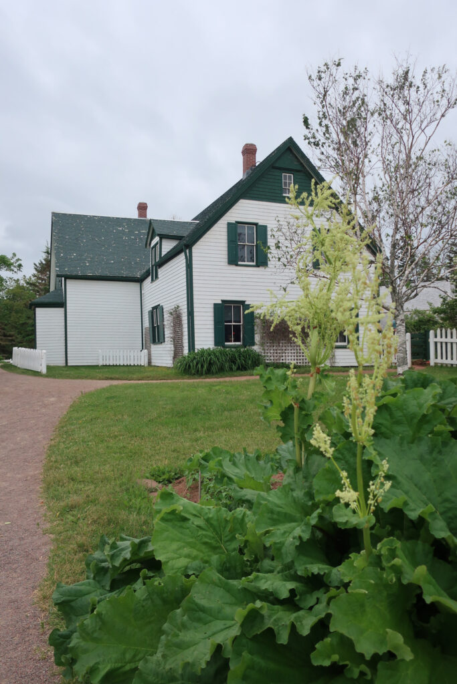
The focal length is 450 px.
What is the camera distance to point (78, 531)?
309 centimetres

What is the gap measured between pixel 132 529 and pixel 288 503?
76.0 inches

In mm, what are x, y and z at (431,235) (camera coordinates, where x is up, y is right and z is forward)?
(2518, 4799, 10539)

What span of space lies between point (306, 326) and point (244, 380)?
10.4m

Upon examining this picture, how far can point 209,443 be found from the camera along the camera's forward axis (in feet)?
16.5

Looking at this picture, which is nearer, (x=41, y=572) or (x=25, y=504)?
(x=41, y=572)

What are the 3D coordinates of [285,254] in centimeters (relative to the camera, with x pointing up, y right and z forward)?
(248, 162, 1270)

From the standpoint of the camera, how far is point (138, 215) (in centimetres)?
2781

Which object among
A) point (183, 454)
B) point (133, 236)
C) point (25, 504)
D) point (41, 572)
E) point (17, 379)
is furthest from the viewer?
point (133, 236)

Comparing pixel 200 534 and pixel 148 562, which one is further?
pixel 148 562

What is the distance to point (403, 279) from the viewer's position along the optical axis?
1073cm

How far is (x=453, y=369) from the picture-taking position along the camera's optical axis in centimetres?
1334

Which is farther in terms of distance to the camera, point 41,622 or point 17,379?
point 17,379

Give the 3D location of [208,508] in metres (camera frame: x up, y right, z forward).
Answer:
(-0.58, -0.07, 1.55)

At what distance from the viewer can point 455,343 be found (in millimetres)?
14109

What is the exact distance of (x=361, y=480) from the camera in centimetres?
102

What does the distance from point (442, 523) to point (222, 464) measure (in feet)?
3.28

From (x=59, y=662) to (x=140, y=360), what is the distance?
1935 cm

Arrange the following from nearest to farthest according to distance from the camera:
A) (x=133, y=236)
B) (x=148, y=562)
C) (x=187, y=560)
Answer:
(x=187, y=560) < (x=148, y=562) < (x=133, y=236)

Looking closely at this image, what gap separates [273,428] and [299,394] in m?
3.84

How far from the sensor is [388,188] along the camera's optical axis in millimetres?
10711

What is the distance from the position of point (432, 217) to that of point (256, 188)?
7164mm

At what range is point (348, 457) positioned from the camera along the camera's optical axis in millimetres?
1262
